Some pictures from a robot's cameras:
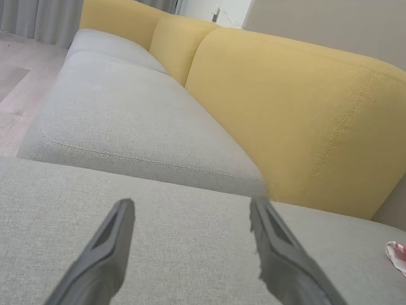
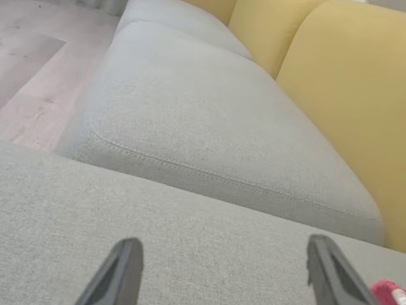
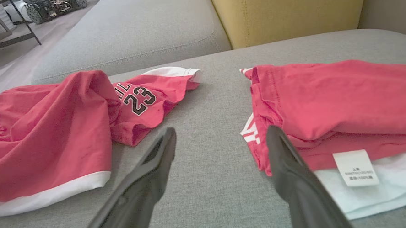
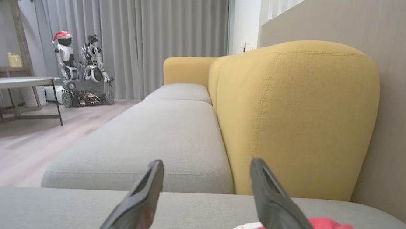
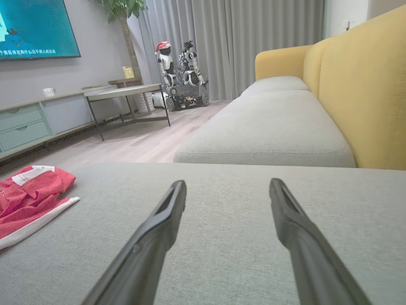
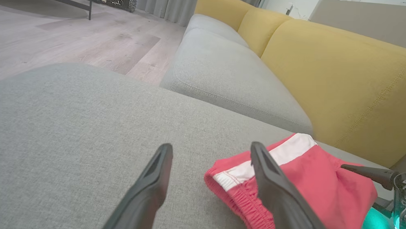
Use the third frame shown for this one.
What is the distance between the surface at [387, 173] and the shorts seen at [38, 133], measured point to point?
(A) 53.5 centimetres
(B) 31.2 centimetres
B
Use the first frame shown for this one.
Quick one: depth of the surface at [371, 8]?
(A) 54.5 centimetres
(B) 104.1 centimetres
B
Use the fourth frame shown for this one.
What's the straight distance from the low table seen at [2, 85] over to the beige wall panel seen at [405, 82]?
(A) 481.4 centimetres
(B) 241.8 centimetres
B
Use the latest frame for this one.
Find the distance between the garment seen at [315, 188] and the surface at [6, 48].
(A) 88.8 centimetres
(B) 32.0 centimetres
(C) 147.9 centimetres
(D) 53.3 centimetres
C
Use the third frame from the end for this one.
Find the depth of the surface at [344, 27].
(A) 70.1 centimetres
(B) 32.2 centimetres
A
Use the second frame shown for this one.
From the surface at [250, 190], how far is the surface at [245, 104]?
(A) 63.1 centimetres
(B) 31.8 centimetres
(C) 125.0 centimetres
B
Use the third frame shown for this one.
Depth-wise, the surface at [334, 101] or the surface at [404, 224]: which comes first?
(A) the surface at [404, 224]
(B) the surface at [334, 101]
A
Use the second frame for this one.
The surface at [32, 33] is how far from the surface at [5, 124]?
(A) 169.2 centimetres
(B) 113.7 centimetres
B
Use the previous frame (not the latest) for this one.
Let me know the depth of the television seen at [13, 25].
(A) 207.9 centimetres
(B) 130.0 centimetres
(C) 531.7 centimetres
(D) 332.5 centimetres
A
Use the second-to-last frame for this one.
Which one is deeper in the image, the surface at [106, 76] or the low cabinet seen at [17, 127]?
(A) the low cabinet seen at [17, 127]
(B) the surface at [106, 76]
B
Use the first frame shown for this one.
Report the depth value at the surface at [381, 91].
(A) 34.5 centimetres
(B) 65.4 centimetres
B
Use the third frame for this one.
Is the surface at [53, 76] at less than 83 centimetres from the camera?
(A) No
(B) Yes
B
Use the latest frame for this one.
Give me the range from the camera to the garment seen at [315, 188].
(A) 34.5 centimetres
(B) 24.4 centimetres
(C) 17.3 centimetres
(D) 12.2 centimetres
B
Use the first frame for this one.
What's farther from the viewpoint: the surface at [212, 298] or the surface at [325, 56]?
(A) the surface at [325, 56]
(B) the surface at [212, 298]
A
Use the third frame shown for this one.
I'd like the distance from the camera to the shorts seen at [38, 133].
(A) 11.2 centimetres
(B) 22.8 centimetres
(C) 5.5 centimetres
B
